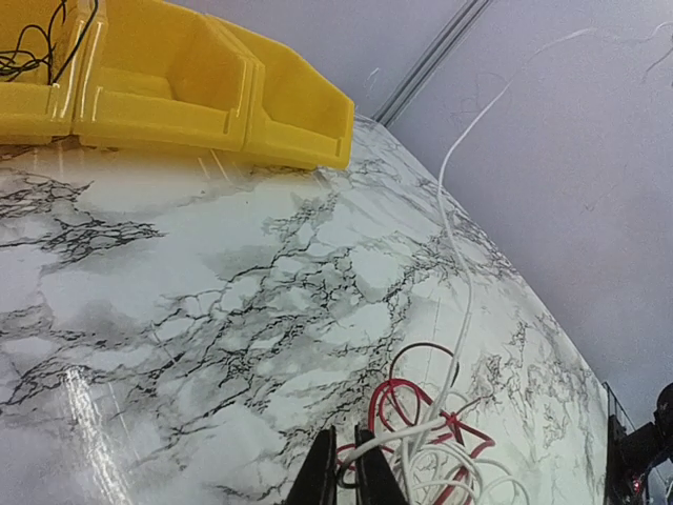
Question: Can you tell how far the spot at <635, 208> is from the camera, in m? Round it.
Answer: About 0.47 m.

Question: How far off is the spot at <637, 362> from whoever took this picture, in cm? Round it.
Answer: The camera is 47 cm from the spot at <637, 362>.

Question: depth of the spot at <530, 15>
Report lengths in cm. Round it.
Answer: Its depth is about 54 cm.

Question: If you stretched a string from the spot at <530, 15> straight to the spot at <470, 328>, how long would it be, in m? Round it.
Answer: It's about 0.66 m.

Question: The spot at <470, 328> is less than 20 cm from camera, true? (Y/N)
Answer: N

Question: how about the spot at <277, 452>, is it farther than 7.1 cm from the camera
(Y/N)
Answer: Y

